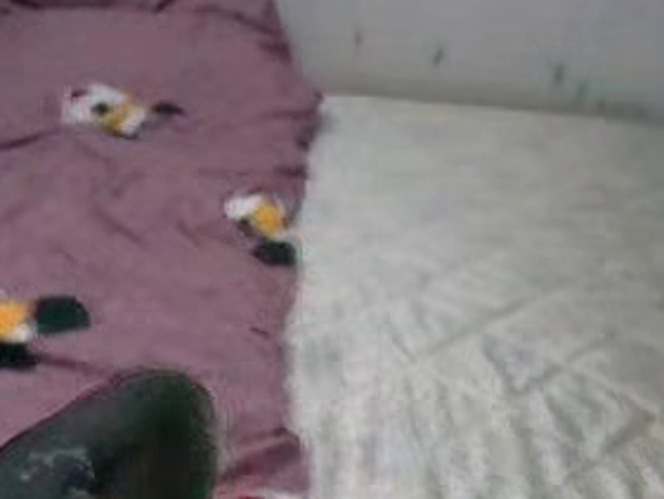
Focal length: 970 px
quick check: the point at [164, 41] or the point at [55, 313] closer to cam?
The point at [55, 313].

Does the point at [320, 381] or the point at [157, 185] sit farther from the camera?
The point at [157, 185].

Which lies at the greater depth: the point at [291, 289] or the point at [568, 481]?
The point at [291, 289].

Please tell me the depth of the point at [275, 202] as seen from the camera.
Roughly 977 mm.

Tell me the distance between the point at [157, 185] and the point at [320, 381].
Roughly 326 mm.

